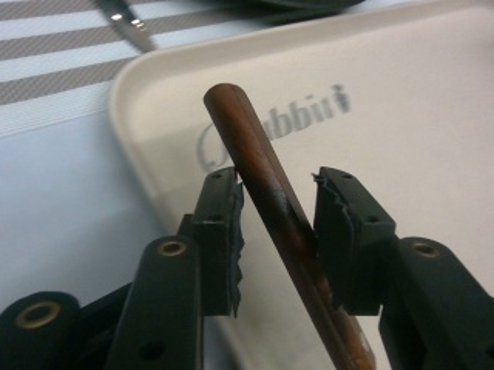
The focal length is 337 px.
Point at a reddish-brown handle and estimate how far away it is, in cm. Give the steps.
Pixel: (268, 191)
Endpoints: (272, 238), (308, 220)
Span in pixels = sqrt((308 - 272)**2 + (238 - 220)**2) = 40 px
Physical span ~ 1.2 cm
Depth = focal length * physical span / span in pixels = 337 * 1.2 / 40 = 10.1 cm
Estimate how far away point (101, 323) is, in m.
0.07
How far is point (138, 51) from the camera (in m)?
0.17
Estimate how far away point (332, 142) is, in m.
0.18
